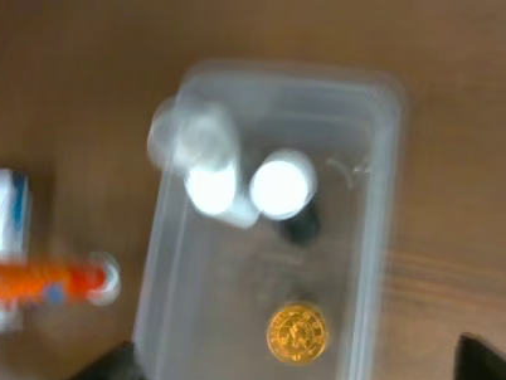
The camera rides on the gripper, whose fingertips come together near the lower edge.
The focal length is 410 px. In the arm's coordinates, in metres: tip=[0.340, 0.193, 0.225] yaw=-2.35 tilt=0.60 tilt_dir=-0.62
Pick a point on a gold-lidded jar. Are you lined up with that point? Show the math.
Gold-lidded jar: at (297, 325)
Going straight down, the gripper lands at: (311, 311)
Offset right in the picture ~ -0.010 m
Offset up in the picture ~ -0.010 m
Picture right, in the arm's axes = (cos(yaw), sin(yaw)) = (cos(-2.35), sin(-2.35)) = (-0.703, -0.711)
Picture up, in the arm's axes = (-sin(yaw), cos(yaw)) = (0.711, -0.703)
Move = offset right * picture right + offset up * picture up = -0.010 * (-0.703, -0.711) + (-0.010) * (0.711, -0.703) = (0.000, 0.014) m
Goal = tip + move = (0.340, 0.193) + (0.000, 0.014) = (0.340, 0.207) m
Length of the move = sqrt(0.000**2 + 0.014**2) = 0.014 m
Lined up (within 0.02 m)? 0.014 < 0.02, so yes
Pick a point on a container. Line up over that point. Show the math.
Container: at (227, 272)
Going straight down, the gripper lands at: (311, 311)
Offset right in the picture ~ -0.072 m
Offset up in the picture ~ 0.026 m
Picture right, in the arm's axes = (cos(yaw), sin(yaw)) = (cos(-2.35), sin(-2.35)) = (-0.703, -0.711)
Picture up, in the arm's axes = (-sin(yaw), cos(yaw)) = (0.711, -0.703)
Move = offset right * picture right + offset up * picture up = -0.072 * (-0.703, -0.711) + 0.026 * (0.711, -0.703) = (0.069, 0.033) m
Goal = tip + move = (0.340, 0.193) + (0.069, 0.033) = (0.409, 0.226) m
Length of the move = sqrt(0.069**2 + 0.033**2) = 0.076 m
Lined up already (within 0.02 m)? 0.076 >= 0.02, so no
